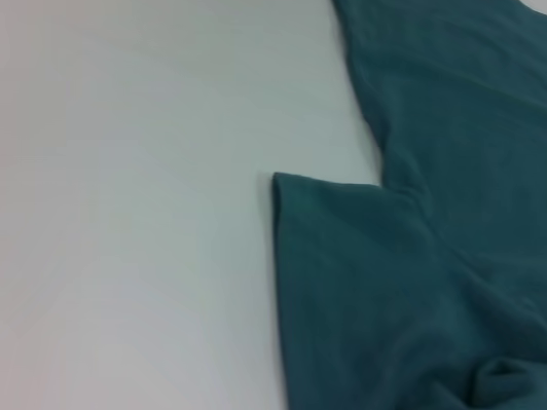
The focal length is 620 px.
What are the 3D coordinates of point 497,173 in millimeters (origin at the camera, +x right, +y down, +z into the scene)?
(148, -21, 423)

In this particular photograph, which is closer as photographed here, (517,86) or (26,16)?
(26,16)

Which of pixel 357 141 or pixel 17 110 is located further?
pixel 357 141

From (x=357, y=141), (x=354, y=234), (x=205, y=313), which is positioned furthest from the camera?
(x=357, y=141)

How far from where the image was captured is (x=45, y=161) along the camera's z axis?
265 mm

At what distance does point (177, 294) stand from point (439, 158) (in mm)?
224

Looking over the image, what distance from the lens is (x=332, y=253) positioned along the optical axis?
0.976 feet

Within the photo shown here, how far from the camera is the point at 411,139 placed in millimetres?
406

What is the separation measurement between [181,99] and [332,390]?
173mm

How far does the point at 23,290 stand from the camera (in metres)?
0.220

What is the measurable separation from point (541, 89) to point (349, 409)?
1.386 ft

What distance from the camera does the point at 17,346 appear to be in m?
0.205

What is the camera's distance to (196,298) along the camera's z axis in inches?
9.80

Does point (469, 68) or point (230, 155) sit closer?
point (230, 155)

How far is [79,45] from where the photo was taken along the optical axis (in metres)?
0.330

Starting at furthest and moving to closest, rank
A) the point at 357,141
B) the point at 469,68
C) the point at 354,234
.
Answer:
the point at 469,68, the point at 357,141, the point at 354,234

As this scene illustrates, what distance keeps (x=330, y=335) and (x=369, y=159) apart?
0.462 ft

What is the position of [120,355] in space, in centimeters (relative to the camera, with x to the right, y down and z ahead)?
(-5.3, 5.2, 21.9)

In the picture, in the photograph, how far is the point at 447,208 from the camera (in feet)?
1.202

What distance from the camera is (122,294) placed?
0.236 m

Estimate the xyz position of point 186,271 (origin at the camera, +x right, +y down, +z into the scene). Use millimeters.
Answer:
(-36, 27, 256)

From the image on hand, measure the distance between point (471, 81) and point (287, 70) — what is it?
7.26 inches

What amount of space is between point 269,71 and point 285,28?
6.6cm
